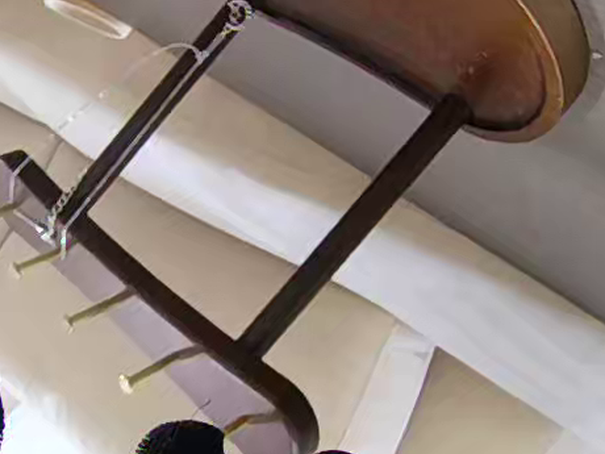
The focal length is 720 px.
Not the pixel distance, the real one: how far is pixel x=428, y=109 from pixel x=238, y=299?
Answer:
248 mm
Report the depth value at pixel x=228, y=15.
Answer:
382 mm
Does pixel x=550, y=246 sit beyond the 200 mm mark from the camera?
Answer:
yep
